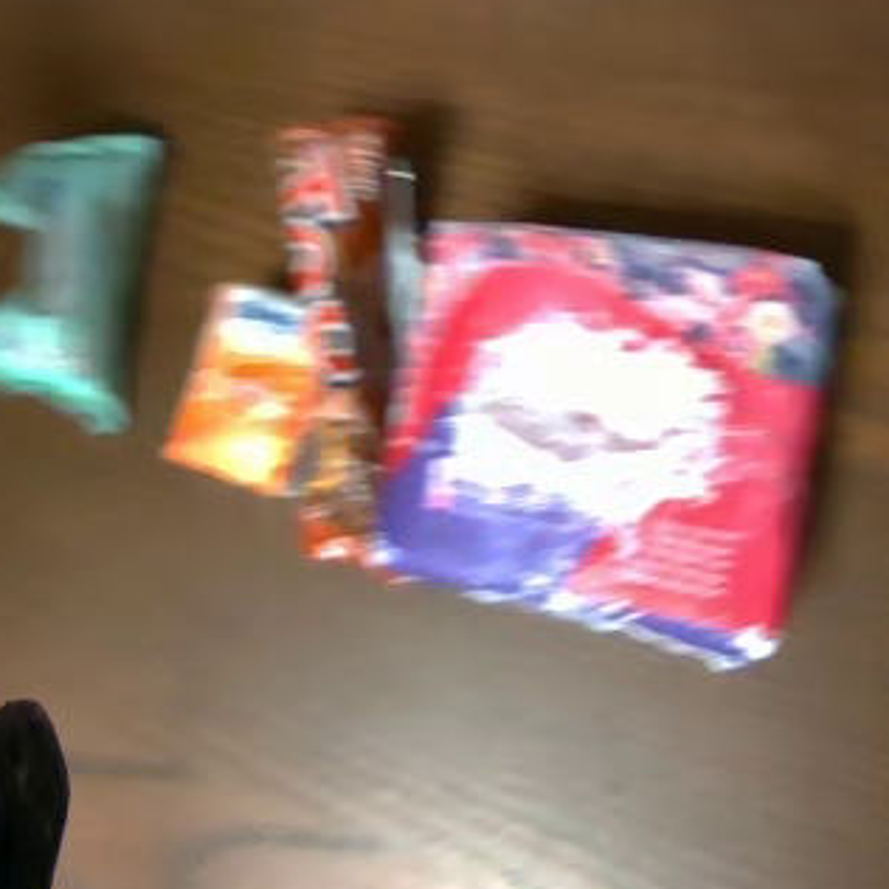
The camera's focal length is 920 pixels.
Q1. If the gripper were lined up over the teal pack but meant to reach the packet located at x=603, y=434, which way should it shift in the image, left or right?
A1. right

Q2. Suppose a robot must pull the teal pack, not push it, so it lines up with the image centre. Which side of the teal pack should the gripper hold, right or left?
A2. right

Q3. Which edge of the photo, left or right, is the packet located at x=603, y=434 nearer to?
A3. right

